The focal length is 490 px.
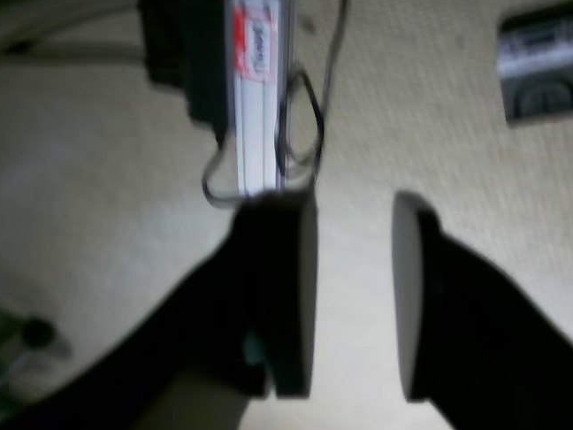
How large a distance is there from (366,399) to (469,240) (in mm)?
490

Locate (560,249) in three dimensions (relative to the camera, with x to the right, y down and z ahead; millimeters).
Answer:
(399, 50, 660)

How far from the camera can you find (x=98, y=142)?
834 mm

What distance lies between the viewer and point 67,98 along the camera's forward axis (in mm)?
806

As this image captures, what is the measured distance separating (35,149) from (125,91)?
0.233 meters

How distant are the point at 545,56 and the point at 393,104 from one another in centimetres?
18.9

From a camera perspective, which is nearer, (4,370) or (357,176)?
(357,176)

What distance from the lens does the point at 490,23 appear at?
540 mm

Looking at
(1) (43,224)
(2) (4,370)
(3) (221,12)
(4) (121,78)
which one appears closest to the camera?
(3) (221,12)

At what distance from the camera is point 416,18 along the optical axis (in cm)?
56.5

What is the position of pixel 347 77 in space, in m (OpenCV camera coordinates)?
(0.081, -0.175, 0.632)

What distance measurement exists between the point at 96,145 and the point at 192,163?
165 millimetres

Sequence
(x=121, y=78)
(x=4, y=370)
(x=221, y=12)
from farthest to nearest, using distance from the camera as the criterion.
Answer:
1. (x=4, y=370)
2. (x=121, y=78)
3. (x=221, y=12)

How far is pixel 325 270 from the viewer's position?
0.833 metres

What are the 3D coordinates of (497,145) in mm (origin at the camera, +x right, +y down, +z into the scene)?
(276, -91, 611)

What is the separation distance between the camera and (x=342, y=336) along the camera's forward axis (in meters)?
0.919

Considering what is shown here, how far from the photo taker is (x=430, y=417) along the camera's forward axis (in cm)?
97.8

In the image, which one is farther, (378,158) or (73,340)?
(73,340)

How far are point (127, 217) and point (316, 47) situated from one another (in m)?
0.478

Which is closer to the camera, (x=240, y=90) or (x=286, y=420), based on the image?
(x=240, y=90)

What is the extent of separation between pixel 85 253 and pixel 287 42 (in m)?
0.631

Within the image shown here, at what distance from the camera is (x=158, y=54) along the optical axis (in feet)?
2.083

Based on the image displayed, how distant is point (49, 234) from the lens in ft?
3.300
